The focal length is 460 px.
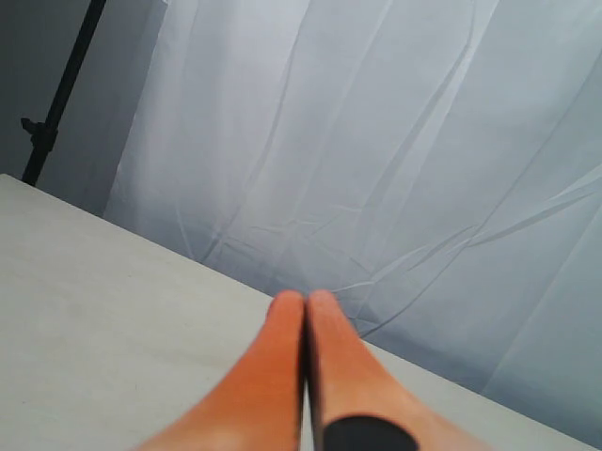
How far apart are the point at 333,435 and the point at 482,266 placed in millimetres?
730

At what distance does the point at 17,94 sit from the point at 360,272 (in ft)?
2.11

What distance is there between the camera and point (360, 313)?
0.77m

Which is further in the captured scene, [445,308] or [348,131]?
[445,308]

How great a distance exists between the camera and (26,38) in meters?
0.75

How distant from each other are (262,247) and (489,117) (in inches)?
15.62

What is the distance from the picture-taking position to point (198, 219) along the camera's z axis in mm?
763

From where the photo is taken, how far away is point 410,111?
676 millimetres

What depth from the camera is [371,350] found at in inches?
27.06

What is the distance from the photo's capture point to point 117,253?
0.62m

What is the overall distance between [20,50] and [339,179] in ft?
1.84

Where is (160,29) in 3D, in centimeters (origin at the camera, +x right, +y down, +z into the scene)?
(-20.5, -25.7, 68.6)

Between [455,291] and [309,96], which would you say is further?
[455,291]

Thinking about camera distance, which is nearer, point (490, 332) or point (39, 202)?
point (39, 202)

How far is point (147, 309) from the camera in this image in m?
0.54

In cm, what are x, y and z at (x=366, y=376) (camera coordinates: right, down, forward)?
(1.1, 2.9, 7.8)

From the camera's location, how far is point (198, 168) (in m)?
0.74
